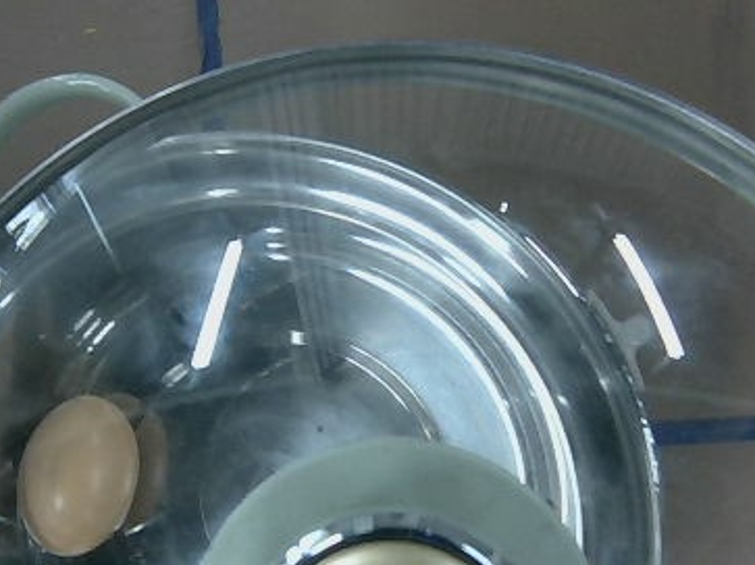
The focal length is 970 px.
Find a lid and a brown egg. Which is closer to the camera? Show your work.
Lid: at (512, 260), depth ≈ 23.8 cm
Brown egg: at (84, 460), depth ≈ 26.3 cm
Comparison: 23.8 < 26.3
Answer: lid
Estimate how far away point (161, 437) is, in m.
0.278
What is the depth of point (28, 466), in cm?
25.0
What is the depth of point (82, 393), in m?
0.256
